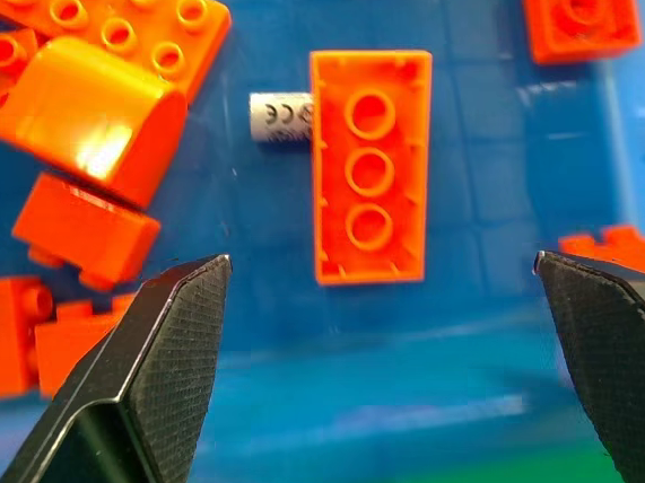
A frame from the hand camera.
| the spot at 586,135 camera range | 150 mm. |
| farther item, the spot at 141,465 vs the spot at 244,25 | The spot at 244,25. |
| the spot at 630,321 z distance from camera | 70 mm. |
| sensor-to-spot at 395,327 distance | 138 mm. |
